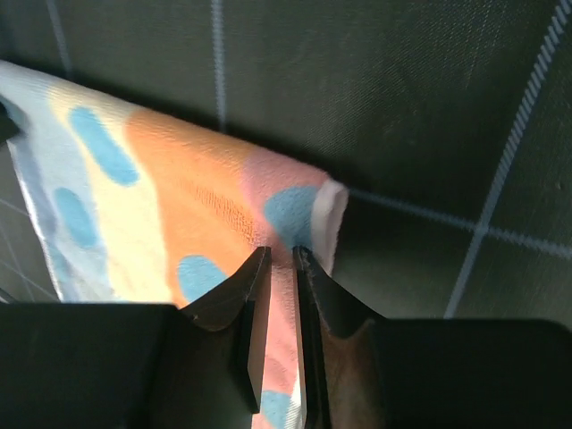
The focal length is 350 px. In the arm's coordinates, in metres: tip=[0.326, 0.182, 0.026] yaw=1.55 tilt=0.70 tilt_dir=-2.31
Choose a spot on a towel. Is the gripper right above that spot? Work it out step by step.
Towel: at (149, 205)
Going straight down, the gripper lands at: (280, 256)
Gap right in the image ≈ -0.083 m
Gap up in the image ≈ 0.004 m
Image right, in the arm's axes = (cos(yaw), sin(yaw)) = (cos(1.55), sin(1.55)) = (0.021, 1.000)
Image up, in the arm's axes = (-sin(yaw), cos(yaw)) = (-1.000, 0.021)
Move = gap right × image right + gap up × image up = -0.083 × (0.021, 1.000) + 0.004 × (-1.000, 0.021) = (-0.006, -0.083) m
Goal = tip + move = (0.326, 0.182) + (-0.006, -0.083) = (0.320, 0.099) m
Distance to move = √((-0.006)² + (-0.083)²) = 0.083 m
Lined up (within 0.02 m)? 0.083 ≥ 0.02, so no
